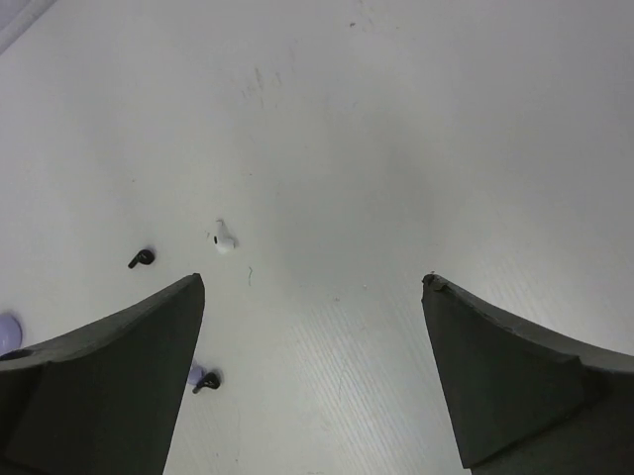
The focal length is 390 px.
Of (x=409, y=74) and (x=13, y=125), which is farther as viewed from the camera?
(x=13, y=125)

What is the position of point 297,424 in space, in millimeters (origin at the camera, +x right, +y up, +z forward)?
(-17, -160, 332)

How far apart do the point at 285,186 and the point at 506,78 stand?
0.192 meters

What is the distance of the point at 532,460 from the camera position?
7.8 centimetres

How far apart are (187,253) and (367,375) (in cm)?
20.1

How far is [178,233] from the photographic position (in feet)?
1.238

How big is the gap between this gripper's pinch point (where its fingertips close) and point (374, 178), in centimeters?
18.5

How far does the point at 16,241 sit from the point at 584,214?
57.5cm

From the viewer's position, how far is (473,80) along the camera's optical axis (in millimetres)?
293

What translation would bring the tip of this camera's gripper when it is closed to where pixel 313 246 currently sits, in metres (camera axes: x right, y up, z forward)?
(-0.001, 0.010, 0.182)

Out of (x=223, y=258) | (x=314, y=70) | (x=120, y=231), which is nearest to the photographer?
(x=314, y=70)

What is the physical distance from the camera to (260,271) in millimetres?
347

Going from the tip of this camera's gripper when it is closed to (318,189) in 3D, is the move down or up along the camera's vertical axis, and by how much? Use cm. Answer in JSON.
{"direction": "up", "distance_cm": 5.9}

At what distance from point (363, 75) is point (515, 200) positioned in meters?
0.157

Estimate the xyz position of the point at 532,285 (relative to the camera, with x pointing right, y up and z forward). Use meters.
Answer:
(0.155, -0.034, 0.276)

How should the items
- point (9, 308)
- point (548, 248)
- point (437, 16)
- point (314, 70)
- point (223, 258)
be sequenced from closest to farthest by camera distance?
point (548, 248), point (437, 16), point (314, 70), point (223, 258), point (9, 308)

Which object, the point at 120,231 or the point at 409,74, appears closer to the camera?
the point at 409,74

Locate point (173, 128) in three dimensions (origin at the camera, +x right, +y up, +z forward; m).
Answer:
(-0.142, 0.110, 0.382)

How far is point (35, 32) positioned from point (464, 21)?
477mm

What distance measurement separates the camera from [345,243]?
1.058 feet

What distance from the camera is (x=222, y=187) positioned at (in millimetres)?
362

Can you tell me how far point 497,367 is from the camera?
0.089m

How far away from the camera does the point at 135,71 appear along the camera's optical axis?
0.400 meters

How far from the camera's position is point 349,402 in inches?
12.51

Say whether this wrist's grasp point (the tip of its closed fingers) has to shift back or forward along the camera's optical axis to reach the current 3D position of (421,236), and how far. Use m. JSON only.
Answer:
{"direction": "forward", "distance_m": 0.153}

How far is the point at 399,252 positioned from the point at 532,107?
5.65 inches

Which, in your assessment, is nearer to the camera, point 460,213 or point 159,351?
point 159,351
